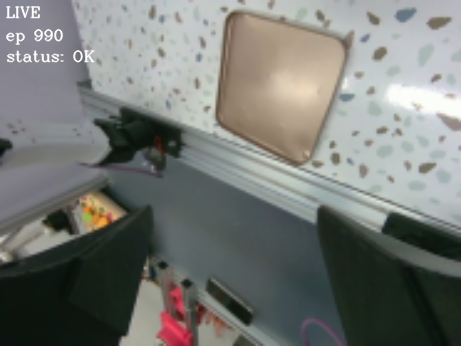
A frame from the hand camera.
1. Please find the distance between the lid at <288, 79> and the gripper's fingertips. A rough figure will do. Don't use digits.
Three hundred two millimetres
